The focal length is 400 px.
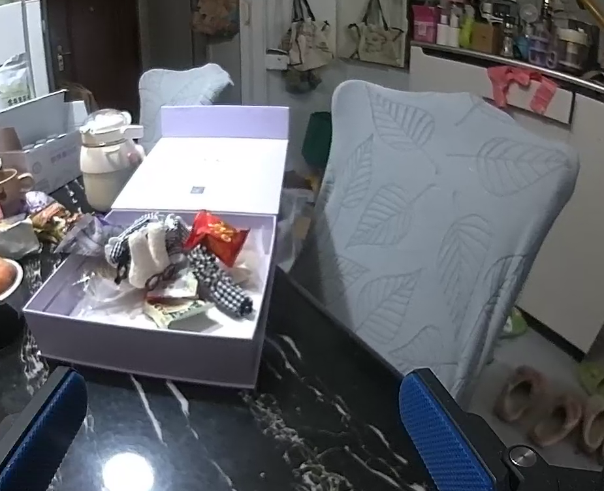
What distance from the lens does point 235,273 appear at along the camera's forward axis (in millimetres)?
433

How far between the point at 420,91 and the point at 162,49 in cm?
266.8

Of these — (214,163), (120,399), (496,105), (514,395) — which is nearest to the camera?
(120,399)

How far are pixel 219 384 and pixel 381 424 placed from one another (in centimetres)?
14.2

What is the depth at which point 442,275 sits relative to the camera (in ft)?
1.858

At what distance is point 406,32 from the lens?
2.412 m

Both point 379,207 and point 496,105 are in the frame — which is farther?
point 496,105

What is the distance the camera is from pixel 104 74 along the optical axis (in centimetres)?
332.1

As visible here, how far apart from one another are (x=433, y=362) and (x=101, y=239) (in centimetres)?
47.9

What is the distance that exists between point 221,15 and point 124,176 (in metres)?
1.921

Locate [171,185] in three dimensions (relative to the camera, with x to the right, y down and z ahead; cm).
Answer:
(-17.9, -8.4, 53.2)

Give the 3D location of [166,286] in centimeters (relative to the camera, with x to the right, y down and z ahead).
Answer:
(-14.2, 4.3, 40.4)

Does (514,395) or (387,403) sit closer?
(387,403)

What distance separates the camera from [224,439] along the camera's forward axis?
0.927 ft

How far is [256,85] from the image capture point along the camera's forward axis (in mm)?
2059

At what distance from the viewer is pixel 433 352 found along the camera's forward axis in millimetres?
561

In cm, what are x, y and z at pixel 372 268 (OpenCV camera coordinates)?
(11.5, 3.7, 64.9)

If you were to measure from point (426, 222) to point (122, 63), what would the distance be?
12.522 ft

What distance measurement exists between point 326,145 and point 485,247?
5.800ft

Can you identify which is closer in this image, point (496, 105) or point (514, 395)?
point (514, 395)

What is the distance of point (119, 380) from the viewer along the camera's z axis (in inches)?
12.64

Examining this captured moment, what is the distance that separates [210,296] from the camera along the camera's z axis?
16.44 inches

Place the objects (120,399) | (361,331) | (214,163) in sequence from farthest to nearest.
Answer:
(361,331)
(214,163)
(120,399)
